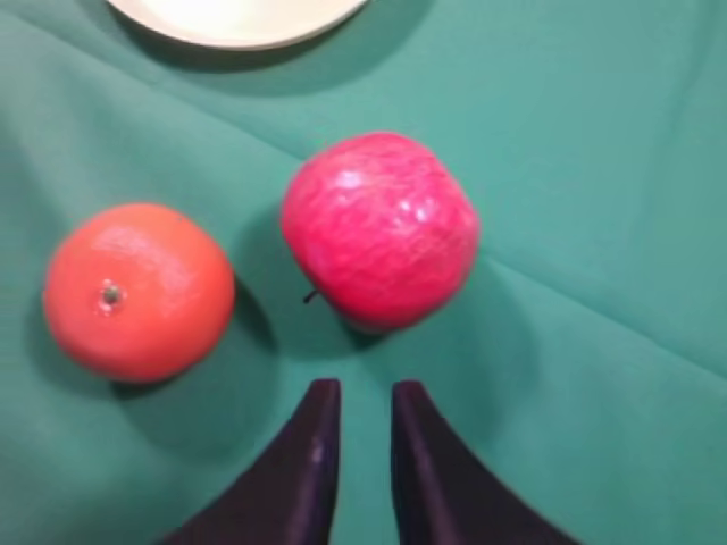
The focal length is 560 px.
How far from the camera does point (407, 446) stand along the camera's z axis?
9.3 cm

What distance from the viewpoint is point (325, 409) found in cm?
10.1

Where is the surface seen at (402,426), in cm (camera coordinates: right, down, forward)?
(0.7, 2.8, 9.7)

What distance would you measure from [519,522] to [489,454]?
0.17 m

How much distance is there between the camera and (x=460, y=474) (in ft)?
0.27

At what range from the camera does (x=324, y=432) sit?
3.68 inches

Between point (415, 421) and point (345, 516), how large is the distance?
0.473 ft

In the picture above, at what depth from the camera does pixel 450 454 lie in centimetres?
8.7

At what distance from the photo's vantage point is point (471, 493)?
0.251 ft

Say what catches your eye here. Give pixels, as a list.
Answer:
- apple (381,227)

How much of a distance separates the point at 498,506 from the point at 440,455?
0.047ft

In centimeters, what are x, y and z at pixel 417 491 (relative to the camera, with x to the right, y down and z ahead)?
(0.8, 3.3, 8.2)

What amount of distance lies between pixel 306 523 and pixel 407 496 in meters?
0.03

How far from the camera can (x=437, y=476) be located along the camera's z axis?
0.08 m

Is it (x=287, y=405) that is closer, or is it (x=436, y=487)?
(x=436, y=487)

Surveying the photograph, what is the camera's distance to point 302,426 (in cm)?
9.5
